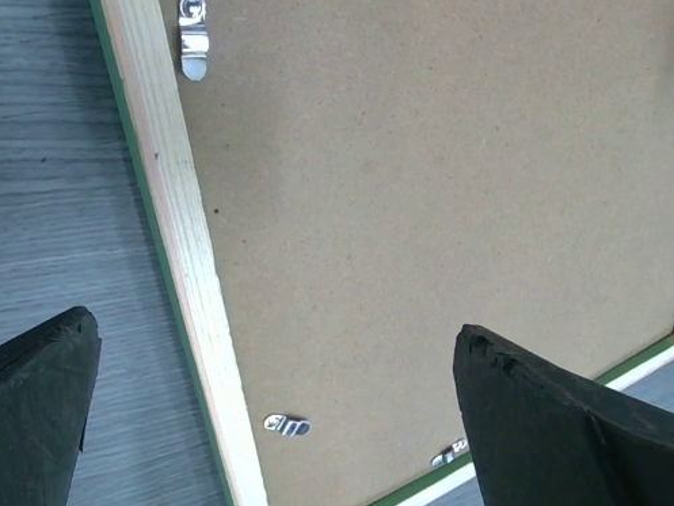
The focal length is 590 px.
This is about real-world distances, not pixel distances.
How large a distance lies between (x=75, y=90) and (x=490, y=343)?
135 mm

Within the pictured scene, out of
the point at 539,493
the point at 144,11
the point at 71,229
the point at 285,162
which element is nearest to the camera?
the point at 539,493

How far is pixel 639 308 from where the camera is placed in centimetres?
40.2

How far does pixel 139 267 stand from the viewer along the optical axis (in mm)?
202

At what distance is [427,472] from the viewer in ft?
1.153

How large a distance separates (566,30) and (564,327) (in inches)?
6.99

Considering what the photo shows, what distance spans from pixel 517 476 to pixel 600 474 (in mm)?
31

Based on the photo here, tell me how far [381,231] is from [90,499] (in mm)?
165

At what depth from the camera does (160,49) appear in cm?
16.2

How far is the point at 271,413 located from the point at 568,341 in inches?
8.06

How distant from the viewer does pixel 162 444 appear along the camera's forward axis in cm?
24.0

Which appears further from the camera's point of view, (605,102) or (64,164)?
(605,102)

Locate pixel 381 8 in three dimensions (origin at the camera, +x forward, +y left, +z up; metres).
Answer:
(0.208, -0.015, 0.086)

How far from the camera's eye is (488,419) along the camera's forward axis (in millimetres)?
128

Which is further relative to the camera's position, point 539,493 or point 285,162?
point 285,162

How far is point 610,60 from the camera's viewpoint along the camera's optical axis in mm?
283

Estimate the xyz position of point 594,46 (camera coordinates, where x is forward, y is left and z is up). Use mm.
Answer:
(273, -116, 93)

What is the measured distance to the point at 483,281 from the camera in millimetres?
301

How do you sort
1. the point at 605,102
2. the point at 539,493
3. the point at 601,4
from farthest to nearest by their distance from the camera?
the point at 605,102 → the point at 601,4 → the point at 539,493

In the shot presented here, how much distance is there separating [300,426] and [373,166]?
12.6 cm

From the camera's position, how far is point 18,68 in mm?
157

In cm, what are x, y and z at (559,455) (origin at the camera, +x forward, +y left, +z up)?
(9.7, -3.6, -3.3)

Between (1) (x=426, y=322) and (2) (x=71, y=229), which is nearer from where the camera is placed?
(2) (x=71, y=229)
